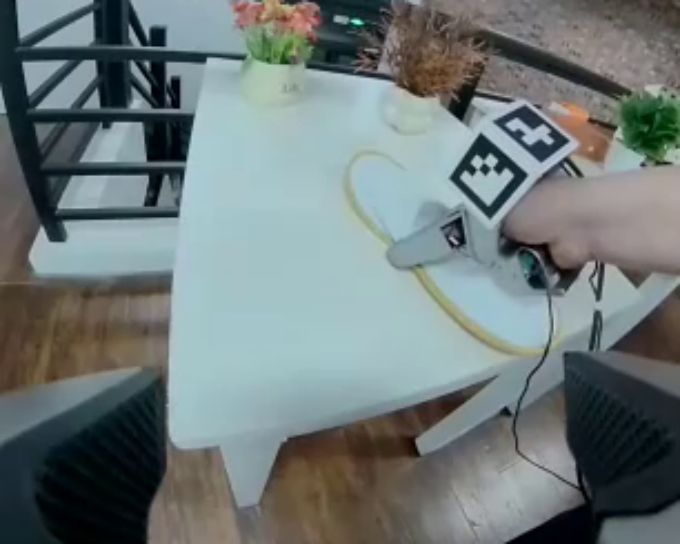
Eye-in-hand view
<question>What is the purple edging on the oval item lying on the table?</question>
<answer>The edging on the oval item is yellow, not purple.</answer>
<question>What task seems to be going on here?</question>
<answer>Someone seems to be using a hand-held gripper to handle a flat, oval item on the table.</answer>
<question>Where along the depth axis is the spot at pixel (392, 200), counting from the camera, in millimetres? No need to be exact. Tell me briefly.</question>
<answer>I'd estimate 443 millimeters.</answer>
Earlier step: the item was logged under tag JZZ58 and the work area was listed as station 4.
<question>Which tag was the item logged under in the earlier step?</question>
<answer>JZZ58</answer>
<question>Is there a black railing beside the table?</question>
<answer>Yes, there is.</answer>
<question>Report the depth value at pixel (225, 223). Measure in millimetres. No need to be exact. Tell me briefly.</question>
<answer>Depth: 345 millimeters.</answer>
